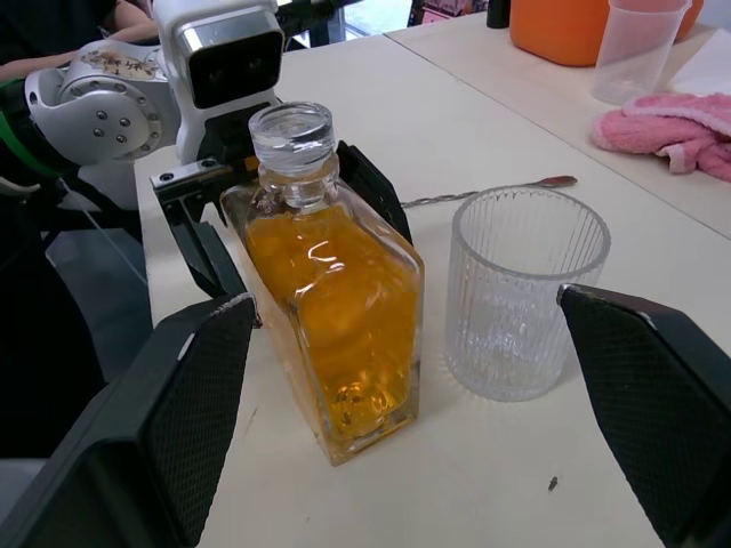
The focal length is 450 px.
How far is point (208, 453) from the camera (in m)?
0.07
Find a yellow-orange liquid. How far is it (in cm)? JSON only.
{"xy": [344, 291], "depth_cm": 15.8}
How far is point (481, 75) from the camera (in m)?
0.56
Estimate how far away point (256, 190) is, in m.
0.18
